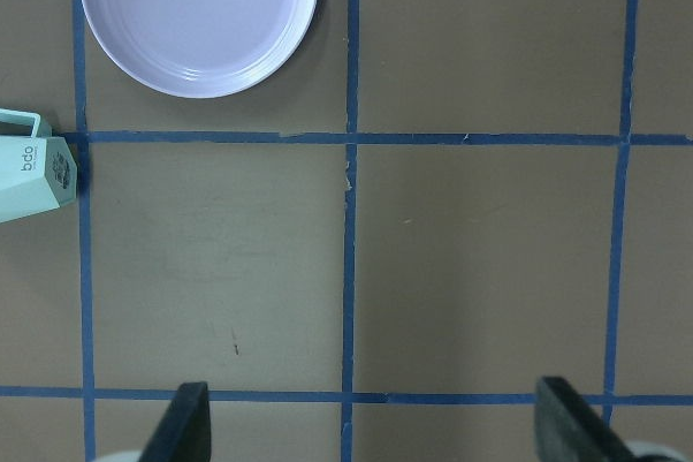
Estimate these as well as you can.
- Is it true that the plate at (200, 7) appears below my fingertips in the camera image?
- no
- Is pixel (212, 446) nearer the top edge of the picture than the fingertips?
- no
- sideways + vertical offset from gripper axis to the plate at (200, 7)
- left: 12.5 cm, up: 18.9 cm
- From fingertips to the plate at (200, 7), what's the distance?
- 39.8 cm
